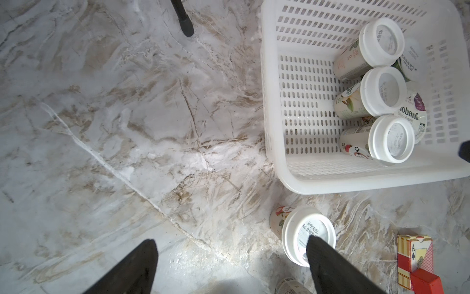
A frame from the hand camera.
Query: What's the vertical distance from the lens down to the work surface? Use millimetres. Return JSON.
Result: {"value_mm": 260}
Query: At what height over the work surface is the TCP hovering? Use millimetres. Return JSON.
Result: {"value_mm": 165}
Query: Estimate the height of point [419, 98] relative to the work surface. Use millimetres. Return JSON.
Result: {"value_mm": 64}
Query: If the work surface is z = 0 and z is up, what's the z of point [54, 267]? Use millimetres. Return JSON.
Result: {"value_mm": 0}
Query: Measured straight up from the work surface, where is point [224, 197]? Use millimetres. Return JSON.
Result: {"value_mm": 0}
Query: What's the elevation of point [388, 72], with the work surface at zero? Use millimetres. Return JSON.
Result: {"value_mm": 87}
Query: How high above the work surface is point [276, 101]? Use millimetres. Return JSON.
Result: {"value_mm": 104}
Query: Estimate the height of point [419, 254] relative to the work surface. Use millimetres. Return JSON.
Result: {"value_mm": 19}
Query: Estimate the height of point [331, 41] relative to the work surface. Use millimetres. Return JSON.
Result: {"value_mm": 31}
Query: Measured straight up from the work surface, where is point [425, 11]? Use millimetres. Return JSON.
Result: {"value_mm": 89}
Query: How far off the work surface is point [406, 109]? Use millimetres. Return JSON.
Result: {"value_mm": 60}
